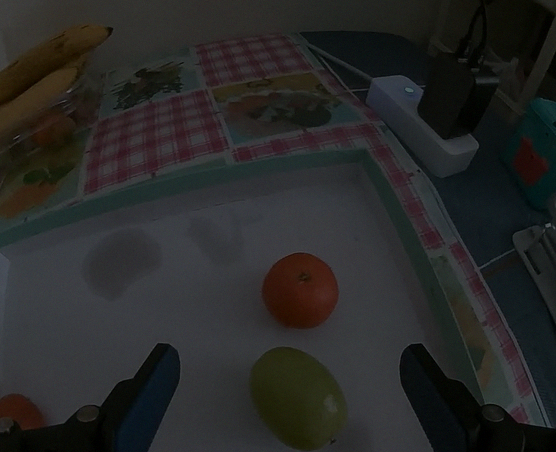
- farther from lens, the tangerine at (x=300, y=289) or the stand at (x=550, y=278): The stand.
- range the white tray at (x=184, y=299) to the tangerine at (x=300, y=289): 7.2cm.
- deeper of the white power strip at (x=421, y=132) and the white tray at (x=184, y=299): The white power strip.
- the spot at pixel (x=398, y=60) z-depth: 37.2cm.
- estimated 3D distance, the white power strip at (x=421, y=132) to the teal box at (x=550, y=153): 12.1cm.
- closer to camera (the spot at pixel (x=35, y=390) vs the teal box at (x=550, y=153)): The spot at pixel (x=35, y=390).
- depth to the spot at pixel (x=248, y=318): 17.2cm.
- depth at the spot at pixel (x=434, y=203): 22.2cm.
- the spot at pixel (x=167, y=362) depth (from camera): 9.7cm.
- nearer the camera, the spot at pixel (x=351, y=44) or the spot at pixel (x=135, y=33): The spot at pixel (x=135, y=33).
